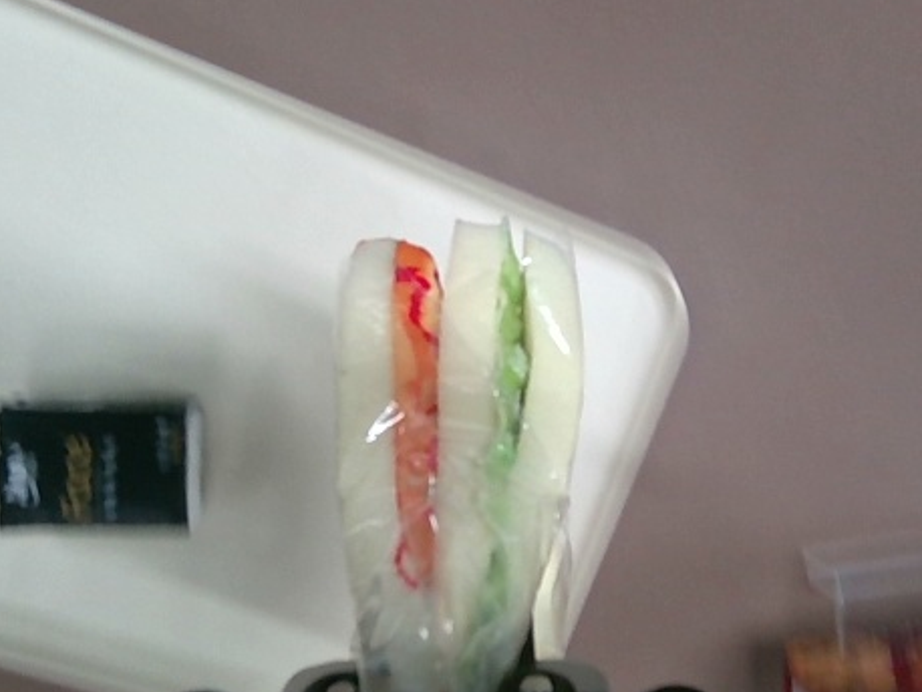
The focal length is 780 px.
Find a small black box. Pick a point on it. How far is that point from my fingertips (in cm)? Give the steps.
Where the fingertips would meet: pixel (463, 621), depth ~ 15.5 cm
Small black box: pixel (97, 463), depth ~ 31.3 cm
Forward = object depth - fingertip depth = 31.3 - 15.5 = 15.8 cm
Right of the fingertips ~ -15.8 cm
Down from the fingertips ~ -0.9 cm
Total distance = sqrt(forward**2 + right**2 + down**2) = sqrt(15.8**2 + (-15.8)**2 + (-0.9)**2) = 22.4 cm
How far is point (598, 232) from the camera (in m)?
0.369
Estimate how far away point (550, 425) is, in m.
0.144
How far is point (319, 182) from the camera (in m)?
0.347
